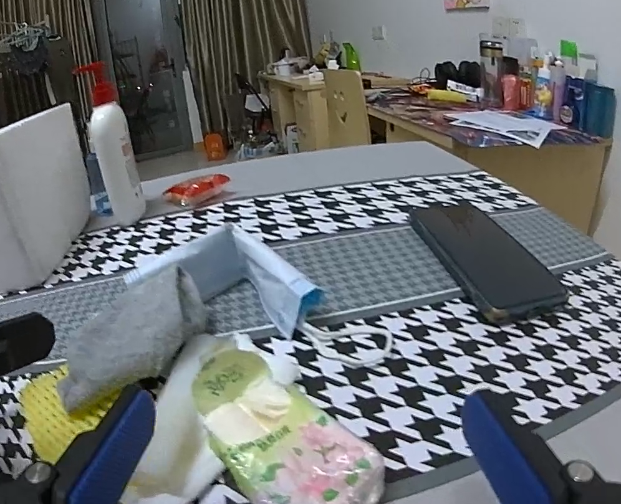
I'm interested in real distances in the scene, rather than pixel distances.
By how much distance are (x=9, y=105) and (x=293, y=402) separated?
4.43 m

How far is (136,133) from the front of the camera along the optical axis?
11.987 ft

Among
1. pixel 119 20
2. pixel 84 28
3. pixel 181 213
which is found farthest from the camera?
pixel 119 20

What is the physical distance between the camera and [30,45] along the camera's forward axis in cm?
202.7

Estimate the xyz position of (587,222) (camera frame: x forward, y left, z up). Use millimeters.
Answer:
(914, -818, 104)

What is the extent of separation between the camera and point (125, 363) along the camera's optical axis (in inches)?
7.18

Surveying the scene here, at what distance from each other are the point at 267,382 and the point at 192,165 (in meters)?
3.44

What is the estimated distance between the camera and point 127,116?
3.53 meters

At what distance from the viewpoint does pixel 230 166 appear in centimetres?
57.2

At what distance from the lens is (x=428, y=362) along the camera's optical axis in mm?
209

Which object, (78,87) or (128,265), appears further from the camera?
(78,87)

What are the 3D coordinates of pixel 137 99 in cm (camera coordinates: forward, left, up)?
(348.3, 178.6, 161.9)

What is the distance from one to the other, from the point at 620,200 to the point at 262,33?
11.470 ft

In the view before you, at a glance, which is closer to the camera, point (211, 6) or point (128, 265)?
point (128, 265)

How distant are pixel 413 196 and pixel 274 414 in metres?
0.33

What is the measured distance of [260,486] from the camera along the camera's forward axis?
125 mm

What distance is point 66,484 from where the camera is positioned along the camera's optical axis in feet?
0.19

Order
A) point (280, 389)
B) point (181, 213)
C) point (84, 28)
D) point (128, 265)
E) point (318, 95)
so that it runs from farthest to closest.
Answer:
point (84, 28)
point (318, 95)
point (181, 213)
point (128, 265)
point (280, 389)

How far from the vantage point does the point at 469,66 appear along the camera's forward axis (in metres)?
1.16

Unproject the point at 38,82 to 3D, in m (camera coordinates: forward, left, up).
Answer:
(2.852, 2.712, 1.779)

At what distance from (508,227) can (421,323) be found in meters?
0.18

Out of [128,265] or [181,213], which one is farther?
[181,213]

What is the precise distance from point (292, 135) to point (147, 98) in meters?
1.99
